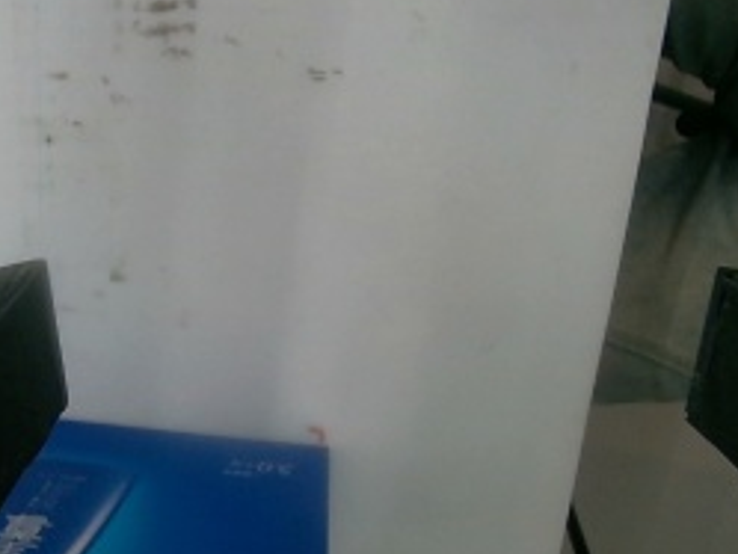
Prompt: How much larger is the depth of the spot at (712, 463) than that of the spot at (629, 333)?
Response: The spot at (712, 463) is more remote from the camera than the spot at (629, 333) by 0.655 metres.

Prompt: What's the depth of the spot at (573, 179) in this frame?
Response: Looking through the camera, the spot at (573, 179) is about 0.329 metres away.

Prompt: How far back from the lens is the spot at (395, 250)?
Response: The spot at (395, 250) is at a depth of 0.331 metres.

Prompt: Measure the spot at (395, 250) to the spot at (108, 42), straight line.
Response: The actual distance between the spot at (395, 250) and the spot at (108, 42) is close to 0.174 metres.

